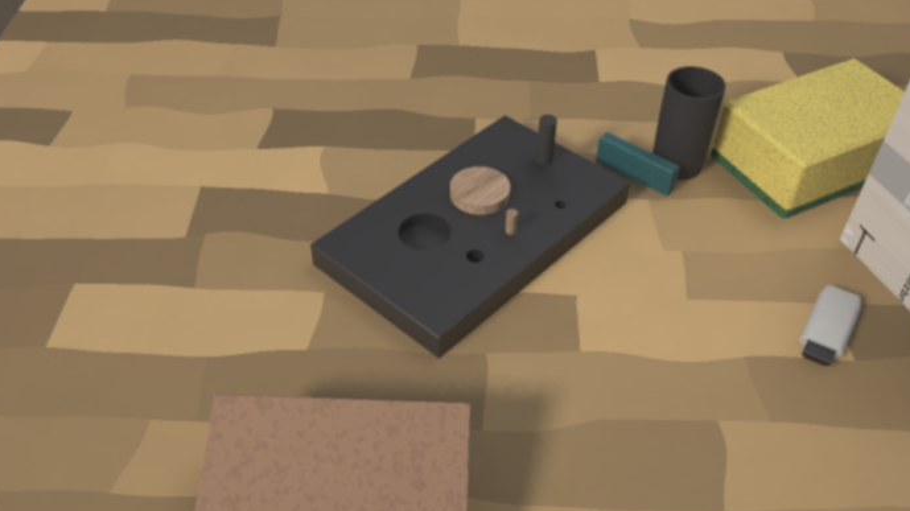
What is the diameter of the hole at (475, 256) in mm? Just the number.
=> 10
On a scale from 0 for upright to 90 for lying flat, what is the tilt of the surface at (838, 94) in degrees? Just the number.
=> 90
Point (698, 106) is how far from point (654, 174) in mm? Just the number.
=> 47
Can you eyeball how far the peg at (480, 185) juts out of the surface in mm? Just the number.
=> 6
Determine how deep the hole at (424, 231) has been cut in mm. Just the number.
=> 8
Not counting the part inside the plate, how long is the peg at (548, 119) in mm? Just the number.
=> 29
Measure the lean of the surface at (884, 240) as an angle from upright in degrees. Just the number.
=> 0
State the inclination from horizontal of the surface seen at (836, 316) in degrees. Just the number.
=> 0
